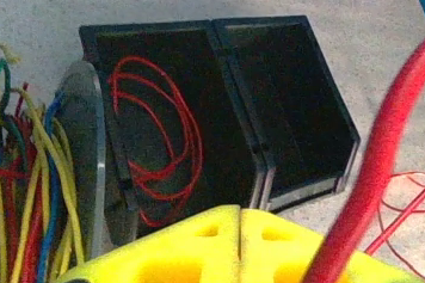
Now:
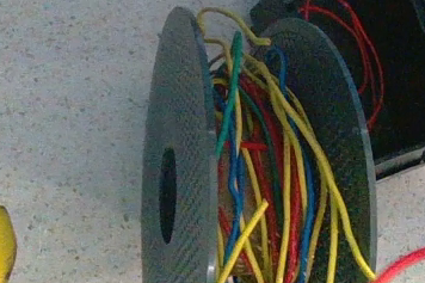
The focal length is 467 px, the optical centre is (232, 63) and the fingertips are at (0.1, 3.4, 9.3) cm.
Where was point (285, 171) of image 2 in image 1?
[29, 193]
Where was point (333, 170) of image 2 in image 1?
[78, 197]
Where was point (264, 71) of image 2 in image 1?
[32, 104]
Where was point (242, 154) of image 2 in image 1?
out of view
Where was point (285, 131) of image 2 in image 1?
[38, 159]
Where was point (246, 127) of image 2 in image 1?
[8, 156]
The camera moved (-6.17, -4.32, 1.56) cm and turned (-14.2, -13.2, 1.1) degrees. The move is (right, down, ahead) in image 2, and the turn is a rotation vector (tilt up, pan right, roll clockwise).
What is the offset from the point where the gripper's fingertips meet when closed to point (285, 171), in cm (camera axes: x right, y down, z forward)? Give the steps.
Match in image 1: (29, 193)
Lens distortion: small
With the camera's turn undone = (29, 193) rotated by (14.2, 13.2, -1.1) degrees = (154, 72)
Parallax in x = 154 - 285 = -131 px
Pixels from centre = 154 - 232 = -78 px
Depth = (focal length × move right - pixels from centre × move ahead) / parallax = (467 × (-6.17) - (-78) × 1.56) / (-131) = (-2881.39 - (-121.68)) / (-131) = -2759.71 / (-131) = 21.1 cm
Right of the camera = (x - centre x) × depth / focal length = (285 - 232) × 21.1 / 467 = 2.4 cm
Down from the camera = (y - centre y) × depth / focal length = (171 - 63) × 21.1 / 467 = 4.9 cm
From the fingertips = (right, down, depth) - fingertips = (2.4, 4.9, 21.1) - (0.1, 3.4, 9.3) = (2.3, 1.5, 11.8) cm
Is that point where the fingertips would close? no
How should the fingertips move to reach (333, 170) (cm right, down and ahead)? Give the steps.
Match in image 1: (78, 197)
Lens distortion: small
With the camera's turn undone = (78, 197) rotated by (14.2, 13.2, -1.1) degrees = (196, 76)
Parallax in x = 196 - 333 = -137 px
Pixels from centre = 196 - 232 = -36 px
Depth = (focal length × move right - pixels from centre × move ahead) / parallax = (467 × (-6.17) - (-36) × 1.56) / (-137) = (-2881.39 - (-56.16)) / (-137) = -2825.23 / (-137) = 20.6 cm
Right of the camera = (x - centre x) × depth / focal length = (333 - 232) × 20.6 / 467 = 4.5 cm
Down from the camera = (y - centre y) × depth / focal length = (170 - 63) × 20.6 / 467 = 4.7 cm
From the fingertips = (right, down, depth) - fingertips = (4.5, 4.7, 20.6) - (0.1, 3.4, 9.3) = (4.4, 1.3, 11.3) cm
Is that point where the fingertips would close? no
